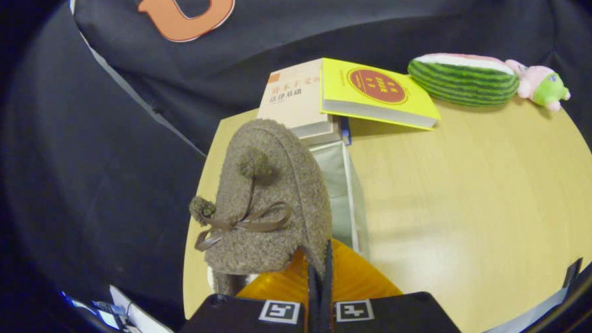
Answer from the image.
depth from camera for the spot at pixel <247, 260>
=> The spot at pixel <247, 260> sits 10.7 centimeters from the camera.
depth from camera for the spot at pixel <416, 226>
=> The spot at pixel <416, 226> sits 32.6 centimeters from the camera.
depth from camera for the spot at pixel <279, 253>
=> The spot at pixel <279, 253> sits 10.7 centimeters from the camera.
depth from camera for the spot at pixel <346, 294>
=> The spot at pixel <346, 294> sits 8.0 centimeters from the camera.
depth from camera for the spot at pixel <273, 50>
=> The spot at pixel <273, 50> sits 55.6 centimeters from the camera.
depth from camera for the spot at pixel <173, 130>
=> The spot at pixel <173, 130> sits 78.6 centimeters from the camera.
